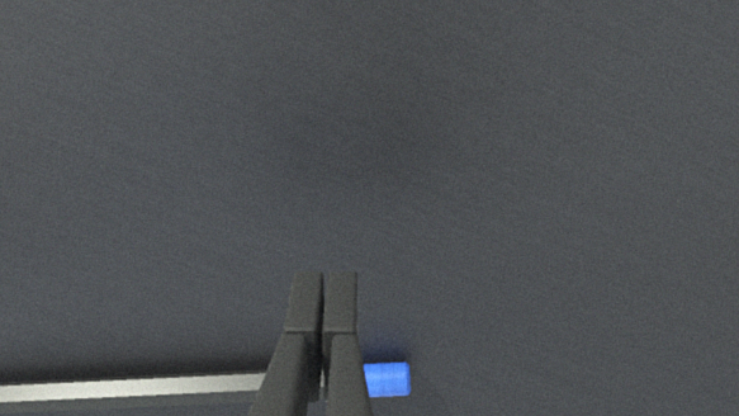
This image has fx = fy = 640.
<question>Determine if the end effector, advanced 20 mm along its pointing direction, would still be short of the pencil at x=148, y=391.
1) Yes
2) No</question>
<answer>1)</answer>
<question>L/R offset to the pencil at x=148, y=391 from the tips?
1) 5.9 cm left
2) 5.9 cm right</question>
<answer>1)</answer>
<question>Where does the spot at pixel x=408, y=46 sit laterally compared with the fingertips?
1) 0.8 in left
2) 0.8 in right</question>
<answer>2)</answer>
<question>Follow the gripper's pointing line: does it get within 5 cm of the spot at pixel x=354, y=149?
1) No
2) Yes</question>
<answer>2)</answer>
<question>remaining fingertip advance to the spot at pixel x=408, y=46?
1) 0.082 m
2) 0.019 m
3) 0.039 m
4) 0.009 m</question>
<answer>3)</answer>
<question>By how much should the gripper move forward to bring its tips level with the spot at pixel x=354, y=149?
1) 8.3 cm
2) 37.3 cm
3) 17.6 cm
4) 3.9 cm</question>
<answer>4)</answer>
